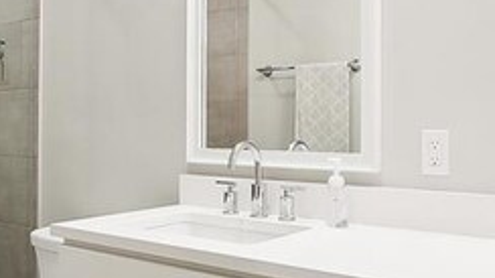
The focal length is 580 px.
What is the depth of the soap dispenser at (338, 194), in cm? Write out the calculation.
Edges: (335, 160), (339, 227)
Actual size ≈ 17.6 cm
Apparent size = sqrt((339 - 335)^2 + (227 - 160)^2) = 67 px
Distance = focal length * actual size / apparent size = 580 * 17.6 / 67 = 152.4 cm
